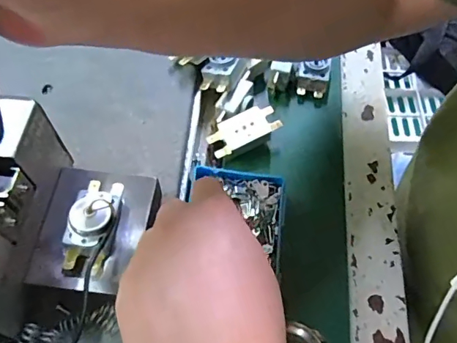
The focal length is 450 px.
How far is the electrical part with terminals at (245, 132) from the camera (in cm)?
36.7
